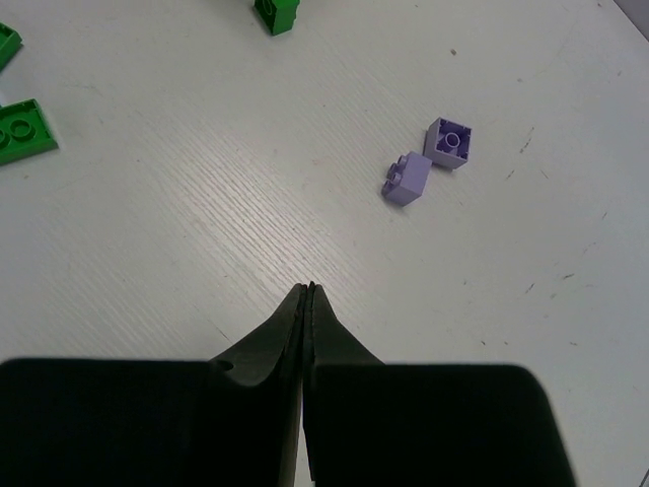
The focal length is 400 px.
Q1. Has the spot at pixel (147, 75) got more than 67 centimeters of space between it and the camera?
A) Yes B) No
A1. B

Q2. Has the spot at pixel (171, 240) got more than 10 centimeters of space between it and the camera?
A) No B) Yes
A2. B

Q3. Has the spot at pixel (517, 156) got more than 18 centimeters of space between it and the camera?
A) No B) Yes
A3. B

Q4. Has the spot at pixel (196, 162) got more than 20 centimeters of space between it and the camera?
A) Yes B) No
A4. A

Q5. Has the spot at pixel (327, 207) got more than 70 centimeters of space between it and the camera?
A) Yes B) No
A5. B

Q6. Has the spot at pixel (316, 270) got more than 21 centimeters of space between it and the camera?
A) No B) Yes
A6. B

